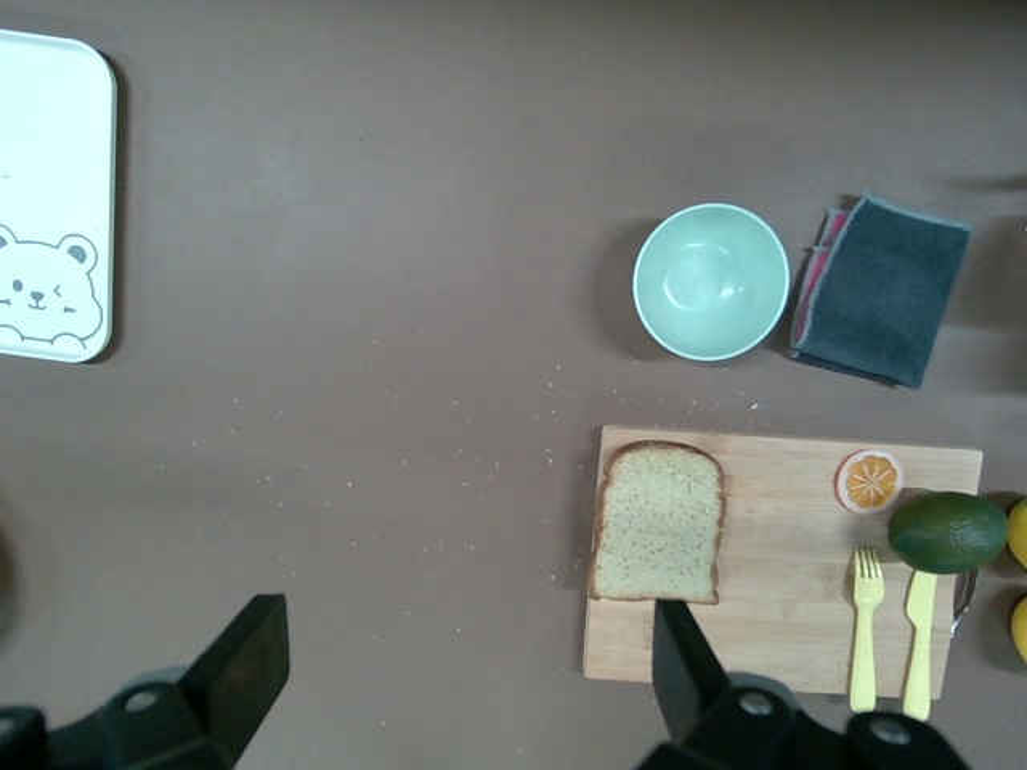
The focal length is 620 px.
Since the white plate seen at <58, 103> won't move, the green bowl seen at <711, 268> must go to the left in the image to meet it.
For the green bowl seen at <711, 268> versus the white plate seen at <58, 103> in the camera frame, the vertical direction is down.
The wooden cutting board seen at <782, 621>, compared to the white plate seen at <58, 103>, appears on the right side in the image.
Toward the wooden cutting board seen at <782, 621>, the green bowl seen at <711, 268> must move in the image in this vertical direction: down.
